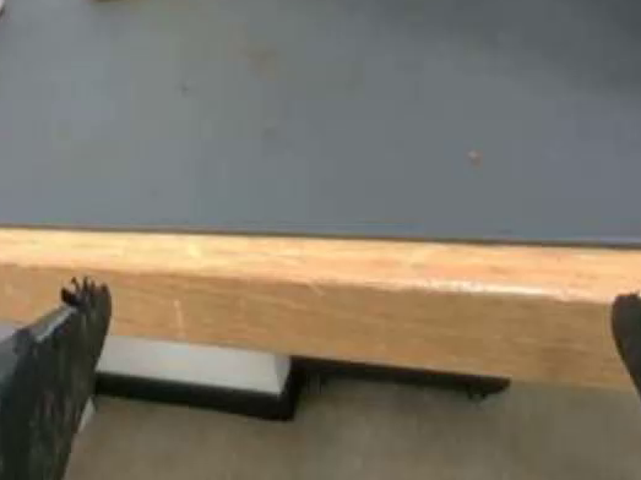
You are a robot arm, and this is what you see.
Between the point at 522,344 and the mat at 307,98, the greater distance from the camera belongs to the mat at 307,98.
